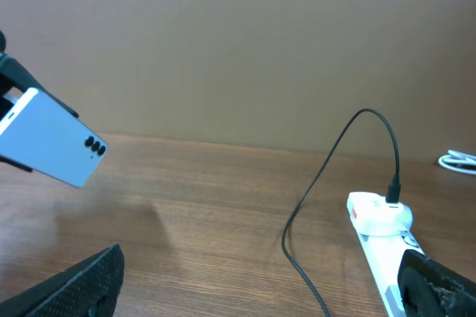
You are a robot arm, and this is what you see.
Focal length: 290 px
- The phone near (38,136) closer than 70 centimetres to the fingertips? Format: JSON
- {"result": true}
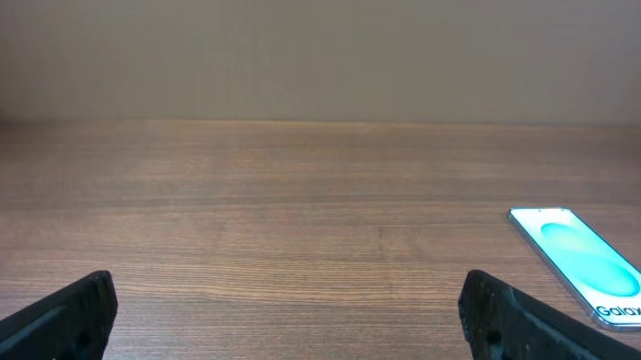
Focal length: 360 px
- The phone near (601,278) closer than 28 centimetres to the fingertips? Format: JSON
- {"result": false}
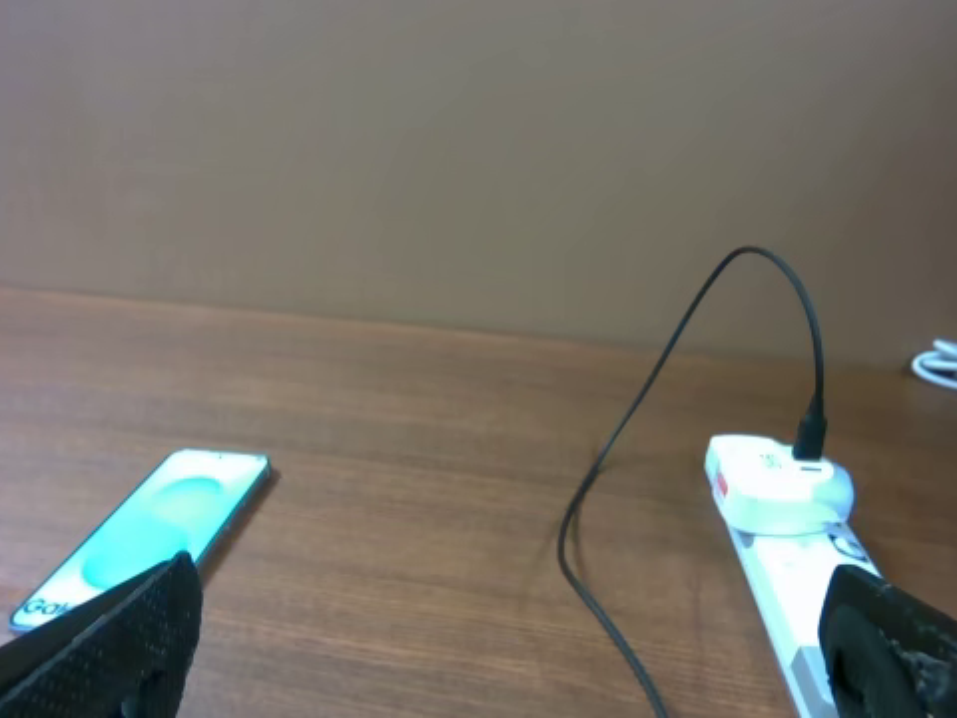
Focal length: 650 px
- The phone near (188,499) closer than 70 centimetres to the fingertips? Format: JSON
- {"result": true}
